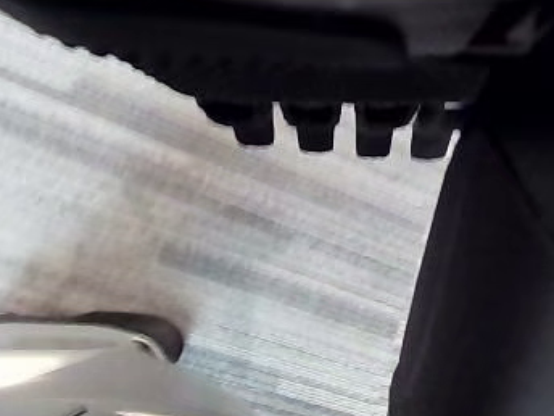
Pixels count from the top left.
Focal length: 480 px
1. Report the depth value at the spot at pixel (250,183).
roughly 58 cm
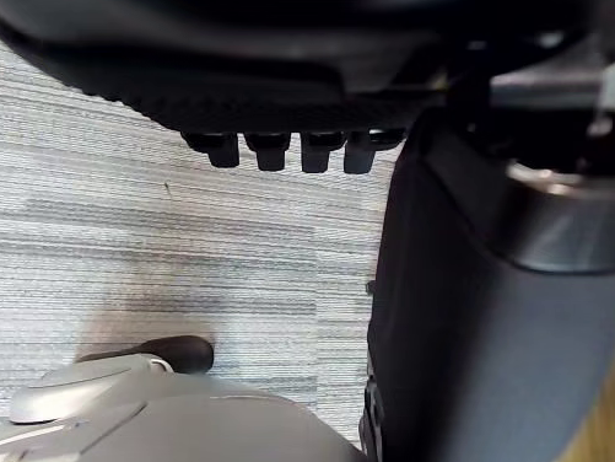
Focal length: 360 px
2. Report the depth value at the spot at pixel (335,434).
roughly 8 cm
